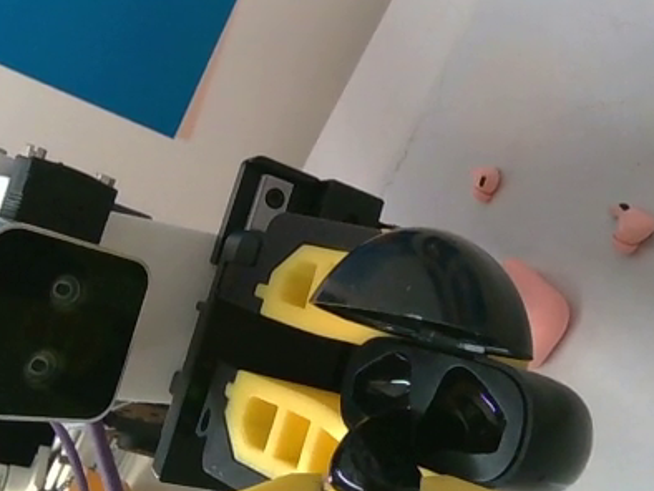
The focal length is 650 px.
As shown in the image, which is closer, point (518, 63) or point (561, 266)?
point (561, 266)

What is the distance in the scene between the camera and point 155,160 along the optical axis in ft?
2.470

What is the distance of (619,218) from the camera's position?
0.956ft

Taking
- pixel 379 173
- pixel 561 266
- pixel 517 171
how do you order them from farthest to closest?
pixel 379 173 → pixel 517 171 → pixel 561 266

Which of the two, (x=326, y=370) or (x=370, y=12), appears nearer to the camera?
(x=326, y=370)

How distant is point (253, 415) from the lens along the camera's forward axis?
0.152 metres

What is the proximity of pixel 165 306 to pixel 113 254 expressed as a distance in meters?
0.034

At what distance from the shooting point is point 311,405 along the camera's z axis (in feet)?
0.466

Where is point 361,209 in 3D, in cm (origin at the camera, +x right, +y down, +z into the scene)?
(1.0, -1.1, 19.9)

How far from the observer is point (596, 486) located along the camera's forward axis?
0.878 ft

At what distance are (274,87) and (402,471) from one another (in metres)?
0.686

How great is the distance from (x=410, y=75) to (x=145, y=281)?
1.480 feet

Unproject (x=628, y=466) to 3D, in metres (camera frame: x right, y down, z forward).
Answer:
(0.124, 0.091, 0.258)

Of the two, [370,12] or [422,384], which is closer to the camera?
[422,384]

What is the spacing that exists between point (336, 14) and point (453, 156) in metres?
0.343

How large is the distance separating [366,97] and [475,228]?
27.5 centimetres

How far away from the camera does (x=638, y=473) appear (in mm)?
253

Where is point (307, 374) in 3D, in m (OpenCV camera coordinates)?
(-0.005, 0.036, 0.179)

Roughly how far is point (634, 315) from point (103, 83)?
598 mm

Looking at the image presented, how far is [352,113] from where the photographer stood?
0.656 metres

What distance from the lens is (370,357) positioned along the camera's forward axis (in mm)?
126

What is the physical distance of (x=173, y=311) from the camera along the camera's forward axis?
0.620ft

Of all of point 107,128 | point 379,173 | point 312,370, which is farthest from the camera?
point 107,128
